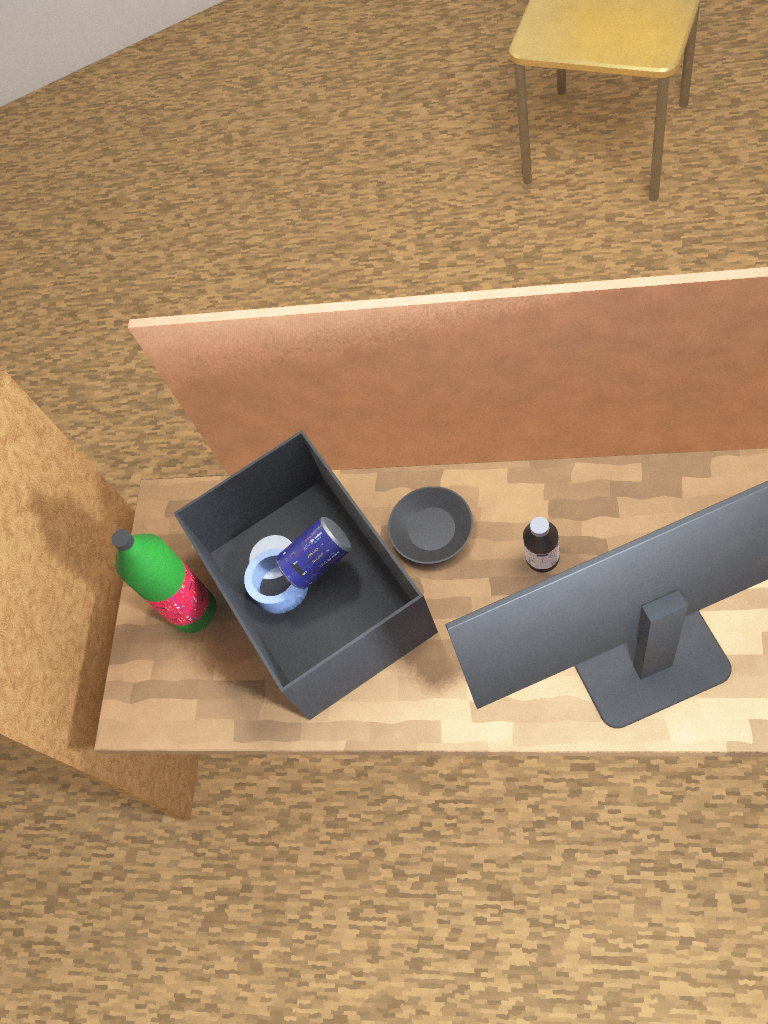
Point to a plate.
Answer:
(430,524)

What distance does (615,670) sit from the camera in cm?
156.0

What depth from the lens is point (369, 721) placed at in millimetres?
1606

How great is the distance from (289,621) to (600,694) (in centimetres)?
54.1

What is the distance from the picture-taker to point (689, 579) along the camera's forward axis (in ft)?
4.287

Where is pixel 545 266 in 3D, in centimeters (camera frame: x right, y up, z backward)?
(46.4, 70.6, -281.0)

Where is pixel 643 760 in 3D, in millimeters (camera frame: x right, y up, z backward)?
(574, -549, -2162)

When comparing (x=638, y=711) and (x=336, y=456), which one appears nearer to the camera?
(x=638, y=711)

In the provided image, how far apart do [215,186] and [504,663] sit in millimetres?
2384

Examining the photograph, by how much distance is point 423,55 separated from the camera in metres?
3.293

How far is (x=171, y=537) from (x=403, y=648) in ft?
1.678

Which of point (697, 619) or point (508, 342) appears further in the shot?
point (508, 342)

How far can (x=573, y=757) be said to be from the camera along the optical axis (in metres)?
2.192

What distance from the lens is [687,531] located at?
1.155 metres

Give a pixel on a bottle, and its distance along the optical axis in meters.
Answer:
(541, 545), 1.581 meters

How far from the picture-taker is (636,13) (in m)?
2.542

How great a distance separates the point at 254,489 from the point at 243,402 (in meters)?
0.455

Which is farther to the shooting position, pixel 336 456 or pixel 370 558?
pixel 336 456

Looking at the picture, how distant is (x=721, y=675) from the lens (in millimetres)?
1526
